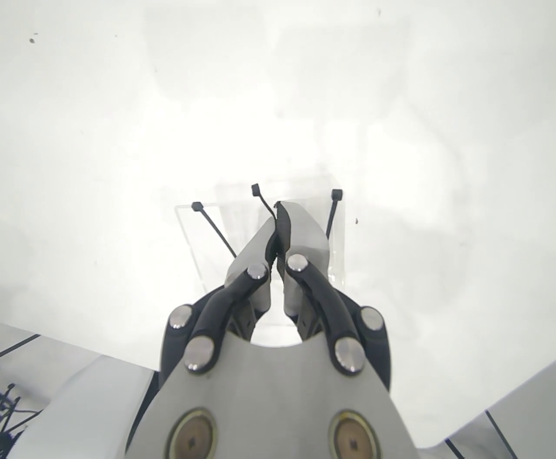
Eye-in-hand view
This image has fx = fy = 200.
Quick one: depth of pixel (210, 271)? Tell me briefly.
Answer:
The depth of pixel (210, 271) is 18.3 cm.
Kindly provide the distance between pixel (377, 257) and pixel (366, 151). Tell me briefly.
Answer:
The actual distance between pixel (377, 257) and pixel (366, 151) is close to 8.0 cm.
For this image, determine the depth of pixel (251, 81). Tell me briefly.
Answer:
Pixel (251, 81) sits 11.2 cm from the camera.
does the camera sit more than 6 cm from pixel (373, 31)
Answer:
yes
